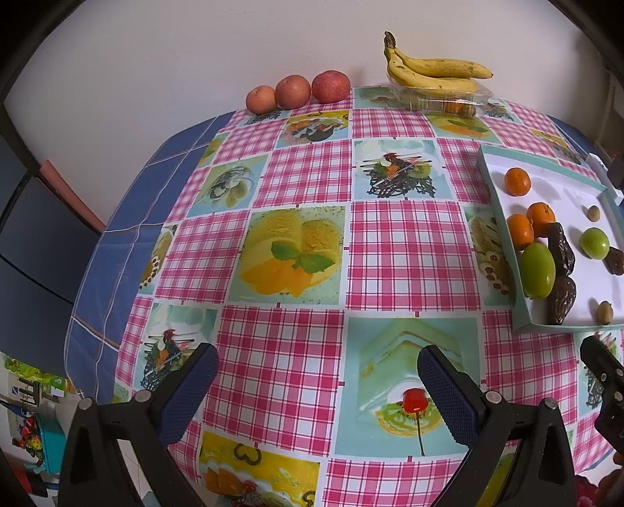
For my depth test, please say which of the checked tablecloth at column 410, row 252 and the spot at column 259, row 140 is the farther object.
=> The spot at column 259, row 140 is further away.
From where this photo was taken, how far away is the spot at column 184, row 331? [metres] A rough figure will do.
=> Looks like 0.23 m.
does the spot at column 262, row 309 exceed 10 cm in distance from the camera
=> yep
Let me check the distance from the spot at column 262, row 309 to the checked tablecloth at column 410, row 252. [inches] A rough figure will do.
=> The distance is about 6 in.
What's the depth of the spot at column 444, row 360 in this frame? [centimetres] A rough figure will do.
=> I'd say 8 cm.
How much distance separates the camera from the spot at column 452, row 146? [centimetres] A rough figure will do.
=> Looks like 26 cm.
